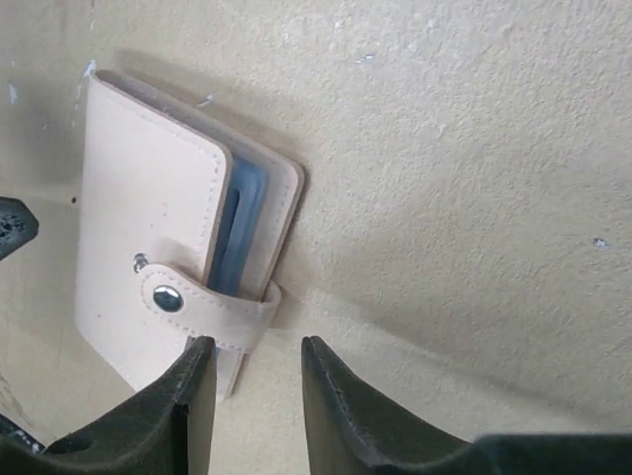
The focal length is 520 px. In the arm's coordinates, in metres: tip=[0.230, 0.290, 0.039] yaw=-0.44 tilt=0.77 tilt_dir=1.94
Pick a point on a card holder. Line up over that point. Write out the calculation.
Card holder: at (160, 149)
Where the gripper would land: (308, 312)
Error right in the picture ≈ -0.037 m
Error up in the picture ≈ 0.052 m
Picture right, in the arm's axes = (cos(yaw), sin(yaw)) = (cos(-0.44), sin(-0.44)) = (0.905, -0.426)
Picture up, in the arm's axes = (-sin(yaw), cos(yaw)) = (0.426, 0.905)
Move = error right × picture right + error up × picture up = -0.037 × (0.905, -0.426) + 0.052 × (0.426, 0.905) = (-0.011, 0.063) m
Target = tip + move = (0.230, 0.290) + (-0.011, 0.063) = (0.219, 0.353) m
Distance to move = √((-0.011)² + 0.063²) = 0.064 m
Already lined up (within 0.02 m)? 0.064 ≥ 0.02, so no
